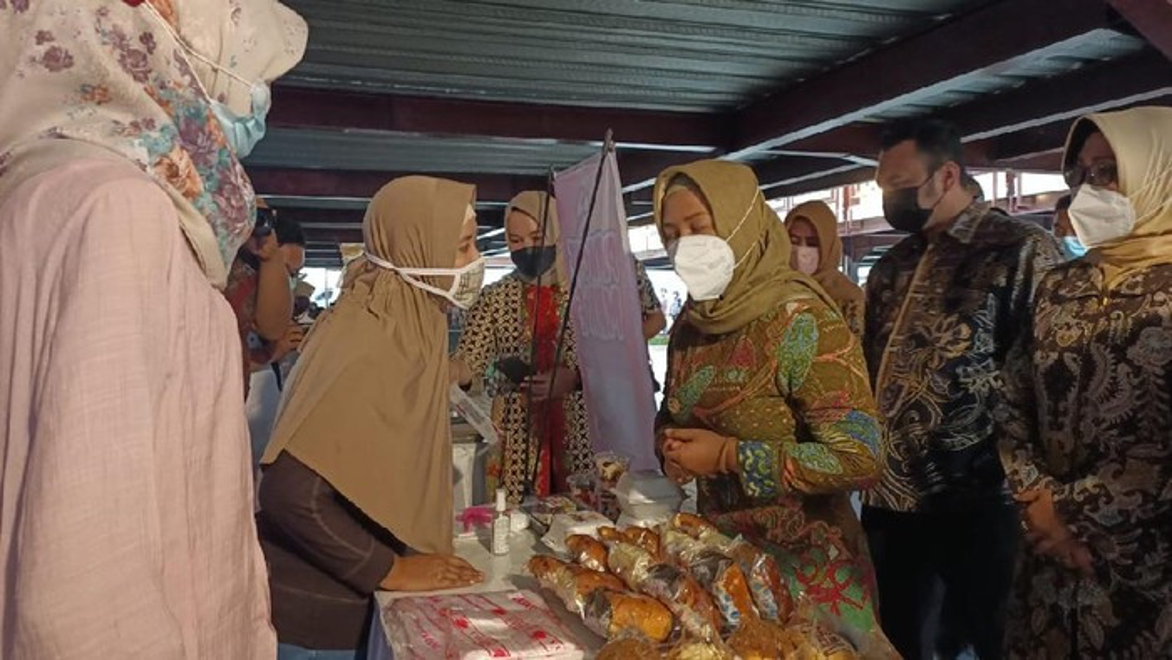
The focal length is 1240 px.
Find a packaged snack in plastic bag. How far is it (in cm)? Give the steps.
Pixel: (571, 582)
Opposite edges: (529, 568), (620, 588)
Span in pixels = √((620 − 529)² + (588 − 568)²) = 93 px
Real span ≈ 12.1 cm
Distance = focal length × real span ÷ span in pixels = 1240 × 12.1 ÷ 93 = 161.3 cm
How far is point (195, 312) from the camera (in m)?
1.19
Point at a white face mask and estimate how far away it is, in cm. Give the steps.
Pixel: (457, 275)
Opposite edges: (367, 258), (479, 288)
Span in pixels = √((479 − 367)² + (288 − 258)²) = 116 px
Real span ≈ 18.8 cm
Distance = focal length × real span ÷ span in pixels = 1240 × 18.8 ÷ 116 = 201.0 cm
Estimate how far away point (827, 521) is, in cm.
180.8
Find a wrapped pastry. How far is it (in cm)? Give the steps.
Pixel: (712, 575)
Opposite edges: (668, 530), (752, 617)
Span in pixels = √((752 − 668)² + (617 − 530)²) = 121 px
Real span ≈ 14.9 cm
Distance = focal length × real span ÷ span in pixels = 1240 × 14.9 ÷ 121 = 152.7 cm
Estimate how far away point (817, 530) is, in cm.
178.5
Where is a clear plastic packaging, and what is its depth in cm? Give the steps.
Pixel: (628, 615)
Opposite edges: (586, 608), (673, 623)
Span in pixels = √((673 − 586)² + (623 − 608)²) = 88 px
Real span ≈ 10.6 cm
Distance = focal length × real span ÷ span in pixels = 1240 × 10.6 ÷ 88 = 149.4 cm
